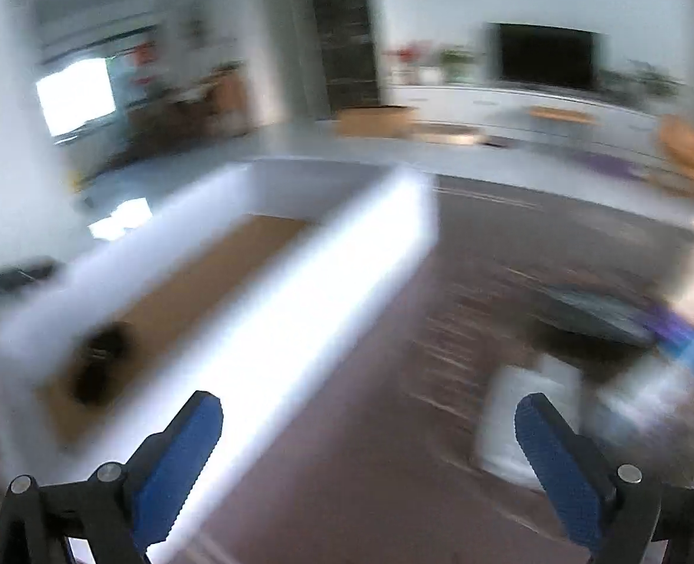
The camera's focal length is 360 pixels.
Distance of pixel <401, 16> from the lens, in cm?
257.8 cm from the camera.
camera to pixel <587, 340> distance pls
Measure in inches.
I'd say 11.3 in.
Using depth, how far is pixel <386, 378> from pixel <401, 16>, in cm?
approx 339.0 cm
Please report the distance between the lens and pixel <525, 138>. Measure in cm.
258.0 cm.
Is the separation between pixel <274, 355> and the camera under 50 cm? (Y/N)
Y
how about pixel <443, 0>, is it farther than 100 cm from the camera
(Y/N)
Y
